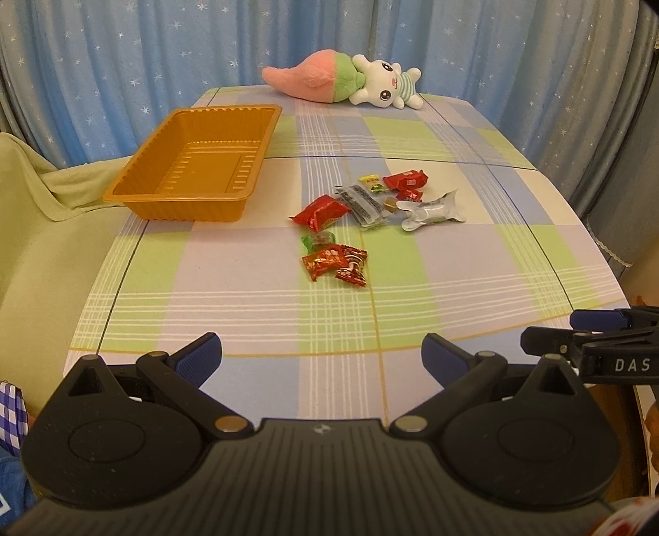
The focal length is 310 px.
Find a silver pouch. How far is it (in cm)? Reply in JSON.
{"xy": [431, 210], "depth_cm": 39.7}
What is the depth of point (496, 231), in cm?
40.8
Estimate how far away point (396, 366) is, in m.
0.277
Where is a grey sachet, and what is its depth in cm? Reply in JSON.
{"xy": [363, 203], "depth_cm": 39.7}
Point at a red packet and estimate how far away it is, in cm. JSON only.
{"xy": [320, 211], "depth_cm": 37.3}
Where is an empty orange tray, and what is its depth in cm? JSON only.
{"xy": [181, 208], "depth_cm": 36.0}
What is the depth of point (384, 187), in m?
0.447
